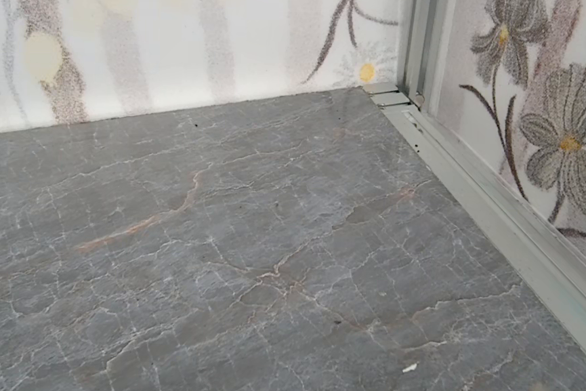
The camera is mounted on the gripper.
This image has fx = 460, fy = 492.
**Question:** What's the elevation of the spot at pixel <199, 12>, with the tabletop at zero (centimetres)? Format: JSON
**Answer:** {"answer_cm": 7.4}

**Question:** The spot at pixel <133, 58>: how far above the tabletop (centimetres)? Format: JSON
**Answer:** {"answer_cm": 3.7}

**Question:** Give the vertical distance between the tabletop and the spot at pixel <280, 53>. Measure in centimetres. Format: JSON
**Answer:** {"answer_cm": 2.6}

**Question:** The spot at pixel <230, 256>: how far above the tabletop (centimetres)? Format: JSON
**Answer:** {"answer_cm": 0.0}

